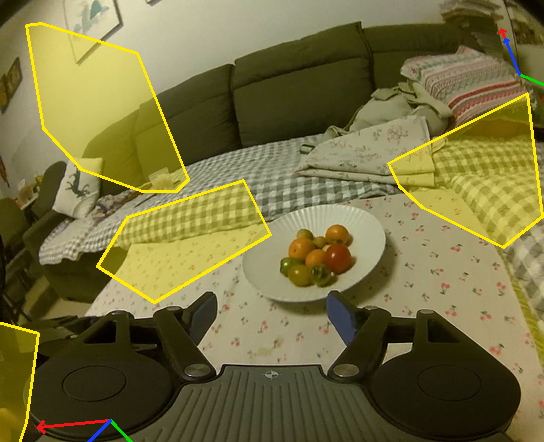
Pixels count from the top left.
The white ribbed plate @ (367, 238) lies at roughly 0.352 m from the camera.
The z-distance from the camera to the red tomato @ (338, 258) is 0.318 m.
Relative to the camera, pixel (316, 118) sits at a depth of 0.864 m.
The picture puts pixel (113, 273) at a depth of 0.767 m.
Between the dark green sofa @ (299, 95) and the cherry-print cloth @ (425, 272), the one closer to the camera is the cherry-print cloth.
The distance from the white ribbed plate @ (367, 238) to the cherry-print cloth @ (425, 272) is 0.099 m.
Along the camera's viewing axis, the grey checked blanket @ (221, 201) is 0.583 m out.
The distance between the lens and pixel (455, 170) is 0.410 m.
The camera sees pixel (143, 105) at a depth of 1.178 m.
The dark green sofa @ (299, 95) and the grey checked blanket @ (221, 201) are 0.578 m apart.
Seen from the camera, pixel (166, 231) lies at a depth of 0.615 m.
